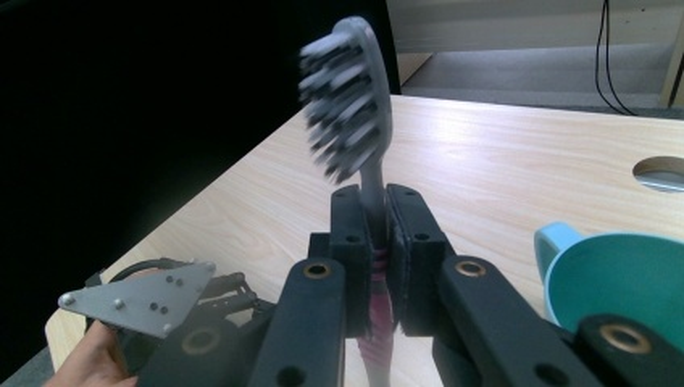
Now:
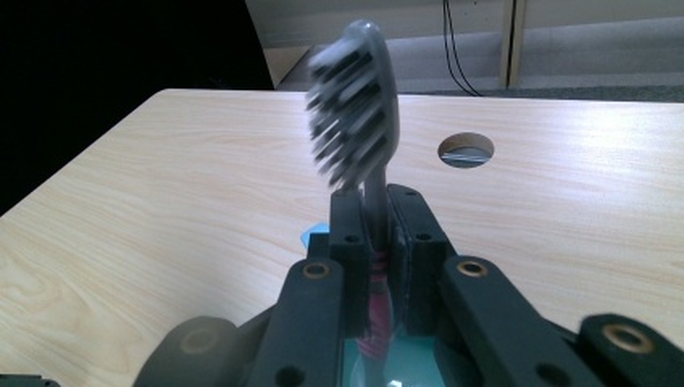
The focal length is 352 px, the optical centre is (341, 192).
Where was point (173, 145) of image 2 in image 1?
hidden
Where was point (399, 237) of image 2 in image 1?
on the gripper
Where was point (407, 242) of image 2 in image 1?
on the gripper
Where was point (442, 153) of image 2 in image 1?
[635, 175]
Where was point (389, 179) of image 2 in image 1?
[577, 193]
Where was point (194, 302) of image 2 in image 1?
hidden
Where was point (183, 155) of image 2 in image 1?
hidden
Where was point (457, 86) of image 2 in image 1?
[602, 101]
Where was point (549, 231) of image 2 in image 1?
out of view
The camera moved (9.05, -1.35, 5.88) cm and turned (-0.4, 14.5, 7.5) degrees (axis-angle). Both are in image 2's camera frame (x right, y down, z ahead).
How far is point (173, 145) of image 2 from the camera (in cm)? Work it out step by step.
Match in image 1: hidden, so can't triangulate
Estimated depth ≈ 47.3 cm
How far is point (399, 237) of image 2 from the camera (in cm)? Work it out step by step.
Match in image 1: it moves with the camera, so can't triangulate
Estimated depth ≈ 8.2 cm
